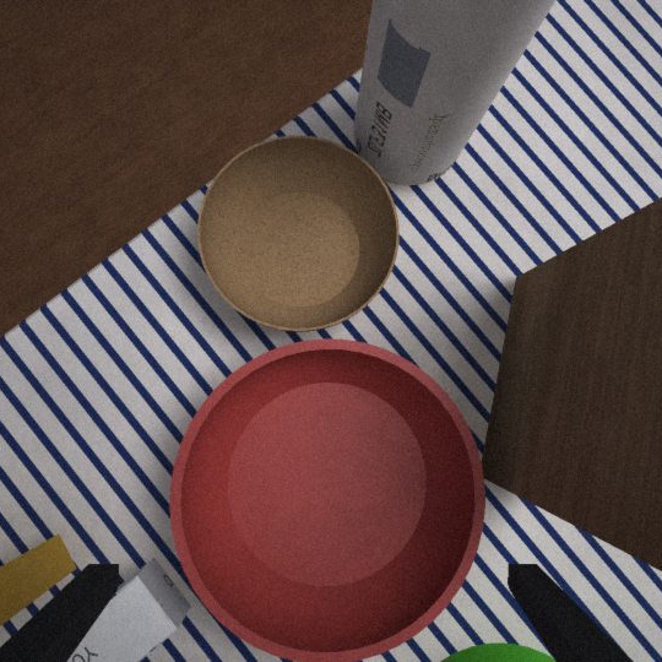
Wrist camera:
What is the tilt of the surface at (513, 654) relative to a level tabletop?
90 degrees.
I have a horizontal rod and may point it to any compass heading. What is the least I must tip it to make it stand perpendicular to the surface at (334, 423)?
90 degrees.
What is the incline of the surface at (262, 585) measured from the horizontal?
55 degrees.
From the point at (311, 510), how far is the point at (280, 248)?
118 mm.
